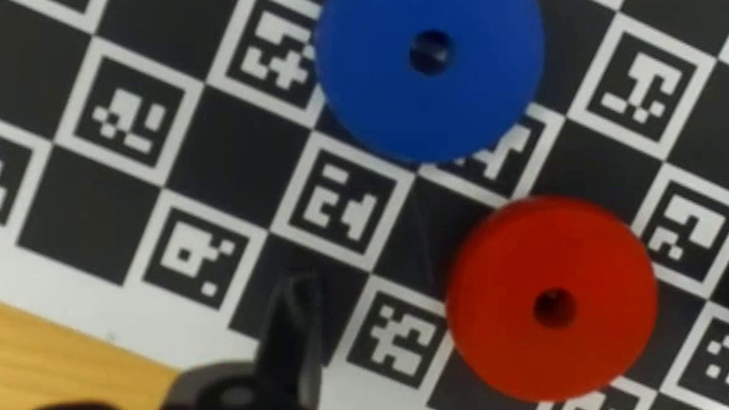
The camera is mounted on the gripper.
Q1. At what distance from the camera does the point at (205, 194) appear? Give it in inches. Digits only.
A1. 6.3

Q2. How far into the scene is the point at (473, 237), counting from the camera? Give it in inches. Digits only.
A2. 6.2

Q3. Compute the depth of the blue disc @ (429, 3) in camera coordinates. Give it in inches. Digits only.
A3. 5.6

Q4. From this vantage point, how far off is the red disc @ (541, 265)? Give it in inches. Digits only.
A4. 6.0

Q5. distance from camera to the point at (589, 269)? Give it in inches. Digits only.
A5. 6.0

